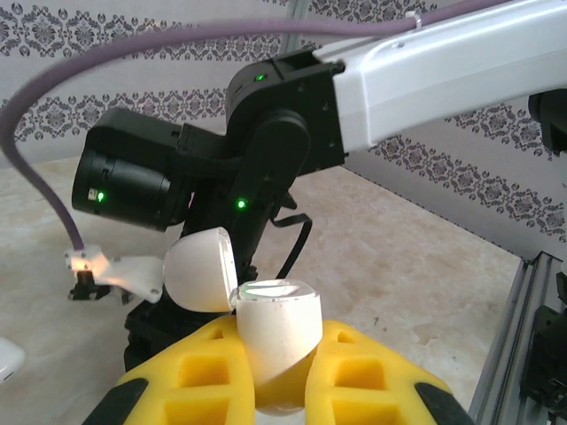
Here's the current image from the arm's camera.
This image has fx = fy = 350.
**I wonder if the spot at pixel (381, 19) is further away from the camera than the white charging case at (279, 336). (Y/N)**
Y

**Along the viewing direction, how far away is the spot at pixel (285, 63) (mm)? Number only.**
215

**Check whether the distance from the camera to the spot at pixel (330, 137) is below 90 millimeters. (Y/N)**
N

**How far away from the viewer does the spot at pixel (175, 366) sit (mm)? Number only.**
69

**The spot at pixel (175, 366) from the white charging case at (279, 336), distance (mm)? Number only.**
22

